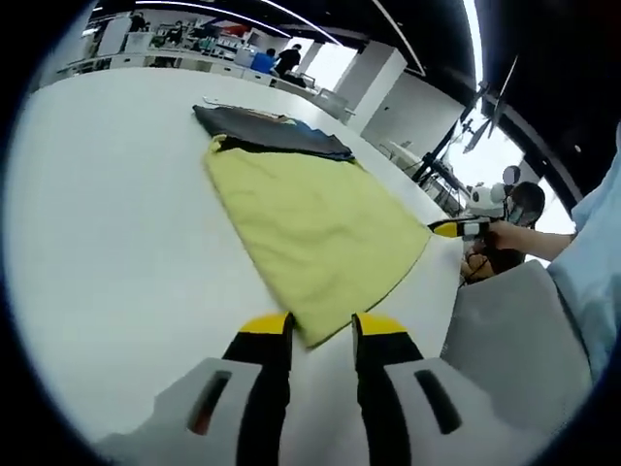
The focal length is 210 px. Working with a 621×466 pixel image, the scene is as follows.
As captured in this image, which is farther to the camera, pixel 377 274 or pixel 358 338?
pixel 377 274

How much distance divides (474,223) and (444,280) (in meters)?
0.15

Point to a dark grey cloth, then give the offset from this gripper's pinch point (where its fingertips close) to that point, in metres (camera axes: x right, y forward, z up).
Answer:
(267,131), offset (-0.086, 0.185, 0.214)

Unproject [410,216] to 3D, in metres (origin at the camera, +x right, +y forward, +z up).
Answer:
(0.191, 0.400, 0.027)

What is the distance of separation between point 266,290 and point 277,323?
0.130 ft

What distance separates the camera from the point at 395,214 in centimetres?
35.4

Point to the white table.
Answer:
(116, 233)

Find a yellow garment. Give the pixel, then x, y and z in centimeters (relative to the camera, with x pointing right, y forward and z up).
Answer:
[310,228], at (-0.9, 20.1, 0.0)

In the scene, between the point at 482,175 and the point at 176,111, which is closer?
the point at 176,111

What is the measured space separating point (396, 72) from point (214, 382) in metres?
4.85

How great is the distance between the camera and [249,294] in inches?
4.84

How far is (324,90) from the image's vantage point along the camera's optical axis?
7.821 ft

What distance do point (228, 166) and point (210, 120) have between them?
11.8 cm

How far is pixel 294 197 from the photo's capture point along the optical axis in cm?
22.5

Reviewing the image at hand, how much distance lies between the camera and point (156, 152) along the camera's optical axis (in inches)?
6.34

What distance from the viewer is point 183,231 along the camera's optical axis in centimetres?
12.6

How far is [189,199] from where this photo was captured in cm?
14.9

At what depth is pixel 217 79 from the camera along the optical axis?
57.3 centimetres

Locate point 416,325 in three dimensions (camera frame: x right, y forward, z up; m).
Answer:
(0.100, 0.178, -0.100)

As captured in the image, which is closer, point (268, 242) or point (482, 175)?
point (268, 242)
